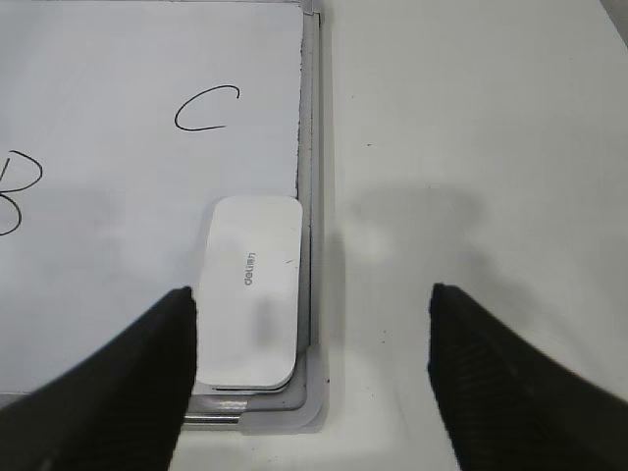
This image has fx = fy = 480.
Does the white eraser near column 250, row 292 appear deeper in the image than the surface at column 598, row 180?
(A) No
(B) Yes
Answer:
A
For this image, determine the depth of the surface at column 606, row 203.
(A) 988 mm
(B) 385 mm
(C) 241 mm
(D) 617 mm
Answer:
B
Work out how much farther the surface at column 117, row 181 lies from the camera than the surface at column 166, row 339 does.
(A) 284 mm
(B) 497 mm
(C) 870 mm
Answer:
A
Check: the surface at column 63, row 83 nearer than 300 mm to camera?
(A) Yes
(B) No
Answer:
B
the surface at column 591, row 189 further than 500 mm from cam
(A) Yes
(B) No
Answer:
B
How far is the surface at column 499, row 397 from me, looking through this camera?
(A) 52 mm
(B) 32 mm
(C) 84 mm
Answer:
C
